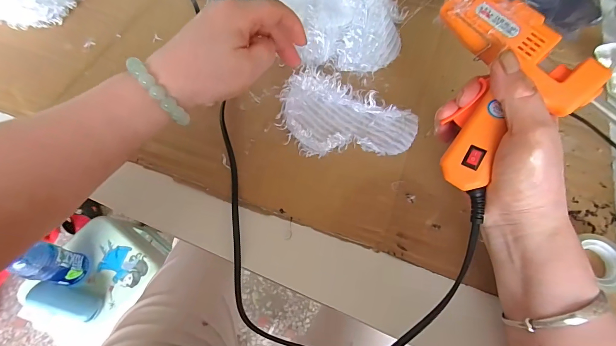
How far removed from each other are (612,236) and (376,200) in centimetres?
20.5

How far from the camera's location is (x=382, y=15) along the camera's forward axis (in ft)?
1.161

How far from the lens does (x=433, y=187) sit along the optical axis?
28.6 cm

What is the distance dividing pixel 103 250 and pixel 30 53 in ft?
1.839

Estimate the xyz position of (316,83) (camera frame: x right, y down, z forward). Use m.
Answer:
(0.009, -0.090, 0.319)

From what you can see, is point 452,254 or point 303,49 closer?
point 452,254

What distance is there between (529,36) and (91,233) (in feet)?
3.079

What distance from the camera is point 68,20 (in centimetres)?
38.3

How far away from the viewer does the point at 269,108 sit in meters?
0.325

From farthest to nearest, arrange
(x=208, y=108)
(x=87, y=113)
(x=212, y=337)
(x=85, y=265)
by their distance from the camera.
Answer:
1. (x=85, y=265)
2. (x=212, y=337)
3. (x=208, y=108)
4. (x=87, y=113)

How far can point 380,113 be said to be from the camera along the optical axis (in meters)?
0.315

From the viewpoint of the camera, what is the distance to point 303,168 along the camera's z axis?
29.8 cm

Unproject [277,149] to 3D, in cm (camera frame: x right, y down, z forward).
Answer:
(-2.9, -2.2, 30.4)

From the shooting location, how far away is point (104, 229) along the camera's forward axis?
31.75 inches

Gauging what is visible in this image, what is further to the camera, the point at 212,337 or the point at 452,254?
the point at 212,337

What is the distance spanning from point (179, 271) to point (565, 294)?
424mm

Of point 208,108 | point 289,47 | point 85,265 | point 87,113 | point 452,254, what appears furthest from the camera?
point 85,265

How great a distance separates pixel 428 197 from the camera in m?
0.283

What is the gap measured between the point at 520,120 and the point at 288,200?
18.4 cm

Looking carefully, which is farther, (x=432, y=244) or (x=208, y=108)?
(x=208, y=108)

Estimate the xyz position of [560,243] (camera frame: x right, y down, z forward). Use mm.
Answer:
(160, 45, 197)

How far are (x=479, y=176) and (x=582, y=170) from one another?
0.552 feet

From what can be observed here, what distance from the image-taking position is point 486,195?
0.727 feet
